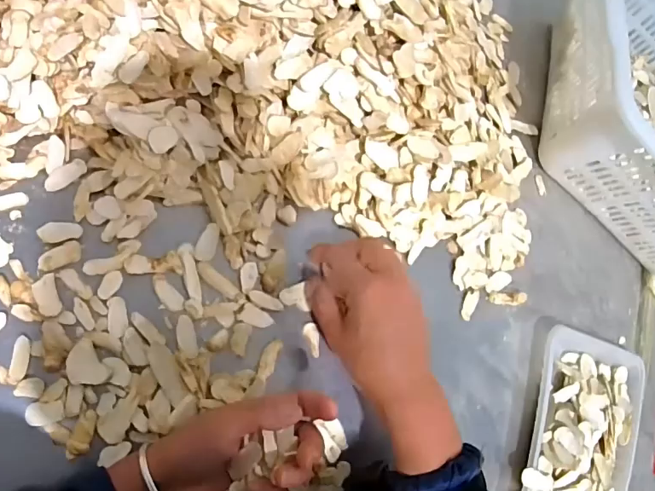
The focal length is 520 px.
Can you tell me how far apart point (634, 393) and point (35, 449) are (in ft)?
2.269

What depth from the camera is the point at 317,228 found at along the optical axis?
48.2 centimetres

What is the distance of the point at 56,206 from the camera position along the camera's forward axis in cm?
39.7

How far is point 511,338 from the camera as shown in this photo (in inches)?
21.40

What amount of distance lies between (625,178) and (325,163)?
364mm

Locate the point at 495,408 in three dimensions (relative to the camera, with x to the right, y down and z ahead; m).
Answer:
(0.184, 0.162, 0.515)

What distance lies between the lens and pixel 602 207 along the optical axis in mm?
630

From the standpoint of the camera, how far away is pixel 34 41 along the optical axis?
369 mm

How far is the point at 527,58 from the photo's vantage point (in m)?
0.688

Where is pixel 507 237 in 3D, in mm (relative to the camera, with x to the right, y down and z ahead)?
(203, -15, 562)

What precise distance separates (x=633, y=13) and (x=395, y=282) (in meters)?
0.667

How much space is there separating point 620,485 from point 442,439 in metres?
0.392

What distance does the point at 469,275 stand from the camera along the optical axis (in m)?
0.532

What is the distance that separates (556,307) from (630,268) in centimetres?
19.6

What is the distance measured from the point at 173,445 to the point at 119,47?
0.307 metres

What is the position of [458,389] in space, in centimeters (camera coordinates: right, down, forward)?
(13.8, 14.0, 50.8)

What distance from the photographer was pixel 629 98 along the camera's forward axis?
43.8cm

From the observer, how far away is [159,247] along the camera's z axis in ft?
1.389
